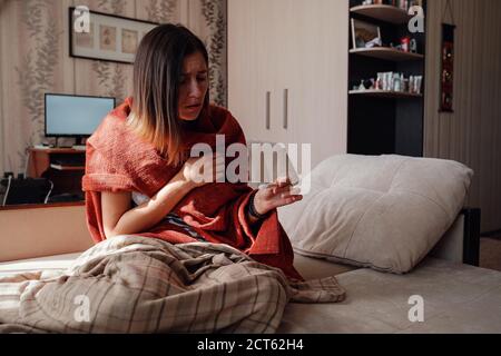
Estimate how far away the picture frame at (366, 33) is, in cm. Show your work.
Endpoints: (351, 33), (380, 33)
Physical span ≈ 20.2 cm
Span in the image = 380 − 351 = 29 px
Focal length ≈ 480 px
Distance = focal length × physical span / span in the image = 480 × 20.2 / 29 = 334.3 cm
